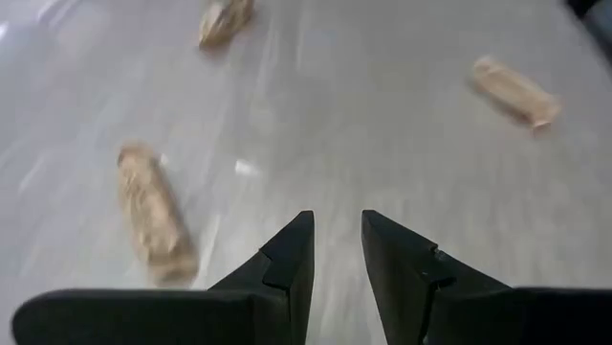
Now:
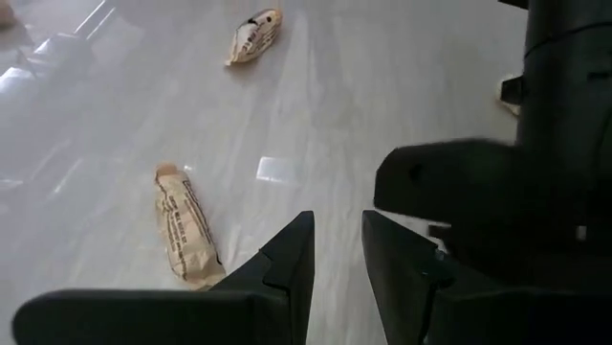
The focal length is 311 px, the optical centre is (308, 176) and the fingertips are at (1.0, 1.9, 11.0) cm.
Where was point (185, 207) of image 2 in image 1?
[151, 190]
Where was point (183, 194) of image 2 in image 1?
[148, 177]
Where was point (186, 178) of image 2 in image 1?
[153, 161]
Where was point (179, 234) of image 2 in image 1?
[143, 218]
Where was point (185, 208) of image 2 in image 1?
[151, 191]
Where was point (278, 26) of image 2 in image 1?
[252, 3]
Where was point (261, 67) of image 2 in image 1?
[235, 47]
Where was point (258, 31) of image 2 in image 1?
[231, 7]
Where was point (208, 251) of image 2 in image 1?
[176, 234]
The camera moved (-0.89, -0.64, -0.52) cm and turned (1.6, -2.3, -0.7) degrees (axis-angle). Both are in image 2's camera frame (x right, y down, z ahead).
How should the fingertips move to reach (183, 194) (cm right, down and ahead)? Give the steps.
Same point in image 1: (148, 177)
Lens distortion: small
Corrected for the turn = (148, 177) rotated by (-1.6, 2.3, 0.7) degrees = (163, 184)
Disparity in x = 163 − 183 = -20 px
Pixels from centre = 163 − 308 = -145 px
Depth = (focal length × move right − pixels from centre × move ahead) ÷ disparity = (311 × (-0.89) − (-145) × (-0.52)) ÷ (-20) = (-276.79 − 75.4) ÷ (-20) = -352.19 ÷ (-20) = 17.6 cm
Right of the camera = (x − centre x) × depth ÷ focal length = (183 − 308) × 17.6 ÷ 311 = -7.1 cm
Down from the camera = (y − centre y) × depth ÷ focal length = (194 − 176) × 17.6 ÷ 311 = 1.0 cm
From the fingertips = (right, down, depth) − fingertips = (-7.1, 1.0, 17.6) − (1.0, 1.9, 11.0) = (-8.1, -0.9, 6.6) cm
Between the fingers? no
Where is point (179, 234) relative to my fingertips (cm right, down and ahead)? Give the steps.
Same point in image 1: (143, 218)
Lens distortion: small
Corrected for the turn = (143, 218) rotated by (-1.6, 2.3, 0.7) degrees = (158, 224)
Disparity in x = 158 − 179 = -21 px
Pixels from centre = 158 − 308 = -150 px
Depth = (focal length × move right − pixels from centre × move ahead) ÷ disparity = (311 × (-0.89) − (-150) × (-0.52)) ÷ (-21) = (-276.79 − 78) ÷ (-21) = -354.79 ÷ (-21) = 16.9 cm
Right of the camera = (x − centre x) × depth ÷ focal length = (179 − 308) × 16.9 ÷ 311 = -7.0 cm
Down from the camera = (y − centre y) × depth ÷ focal length = (234 − 176) × 16.9 ÷ 311 = 3.2 cm
From the fingertips = (right, down, depth) − fingertips = (-7.0, 3.2, 16.9) − (1.0, 1.9, 11.0) = (-8.0, 1.3, 5.9) cm
Between the fingers? no
